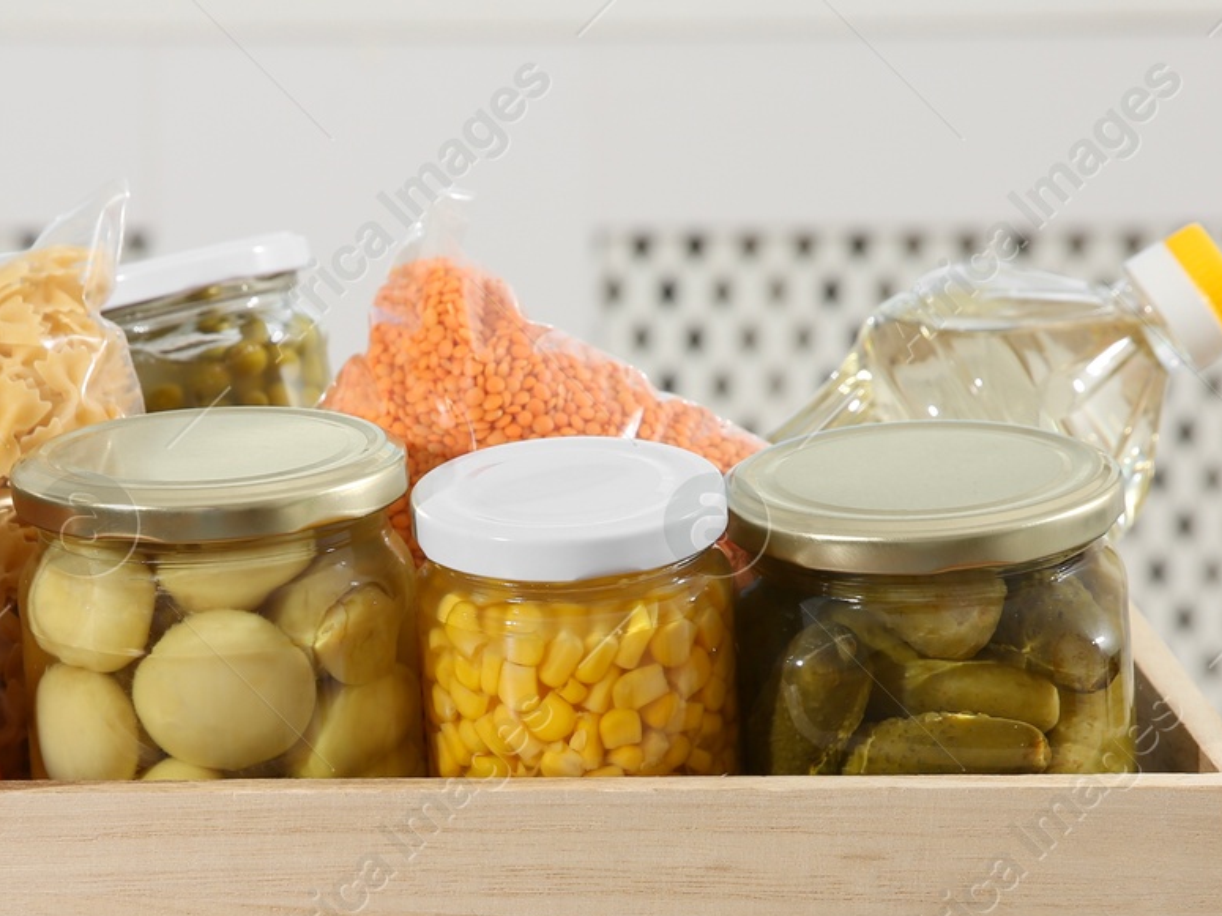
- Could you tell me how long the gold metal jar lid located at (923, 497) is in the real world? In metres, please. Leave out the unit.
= 0.084
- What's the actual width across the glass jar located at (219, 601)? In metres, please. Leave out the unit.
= 0.084
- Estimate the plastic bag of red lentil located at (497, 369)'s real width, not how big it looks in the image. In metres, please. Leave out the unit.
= 0.098
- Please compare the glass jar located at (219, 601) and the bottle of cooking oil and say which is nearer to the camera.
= glass jar
